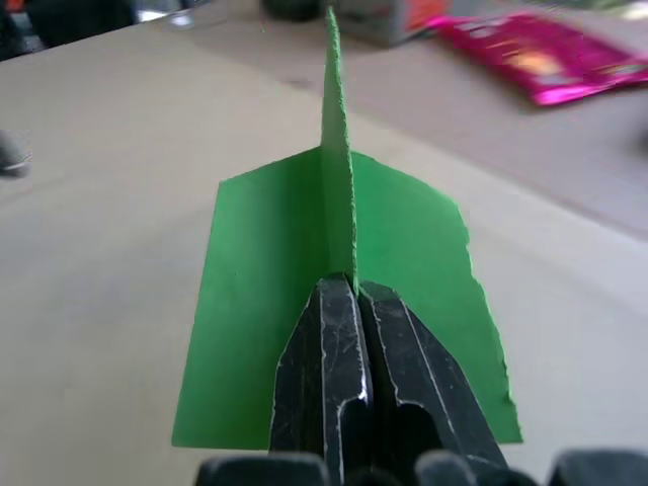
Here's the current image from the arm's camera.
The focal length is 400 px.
Operator: What's the camera depth reading for pixel column 493, row 186?
Robot: 244 mm
Operator: depth from camera for pixel column 632, row 186
Robot: 238 mm
Operator: is pixel column 620, row 286 further away than 340 mm from cam
Yes or no?
Robot: no
Operator: What distance separates pixel column 645, row 220 from the camera?
Robot: 220 mm
